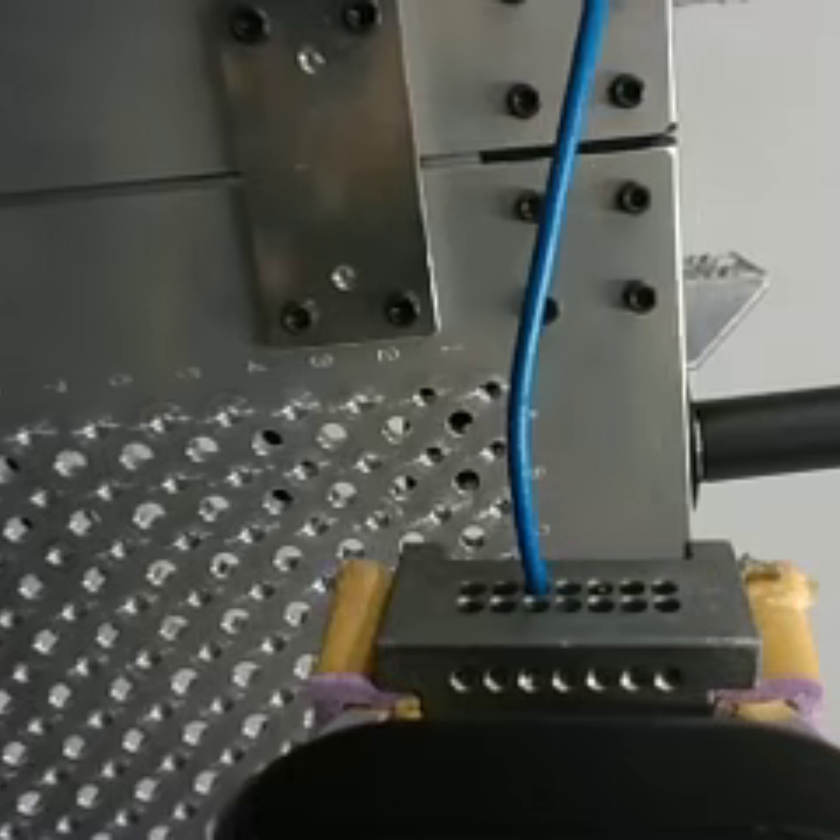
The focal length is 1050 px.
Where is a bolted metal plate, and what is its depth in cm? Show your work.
Location: (320, 173)
Opposite edges: (238, 179), (419, 154)
Apparent size = sqrt((419 - 238)**2 + (179 - 154)**2) = 183 px
Actual size ~ 5.2 cm
Distance from the camera = focal length * actual size / apparent size = 1050 * 5.2 / 183 = 29.8 cm
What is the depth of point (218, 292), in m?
0.313
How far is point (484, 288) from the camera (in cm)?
31.9
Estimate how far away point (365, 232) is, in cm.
30.7
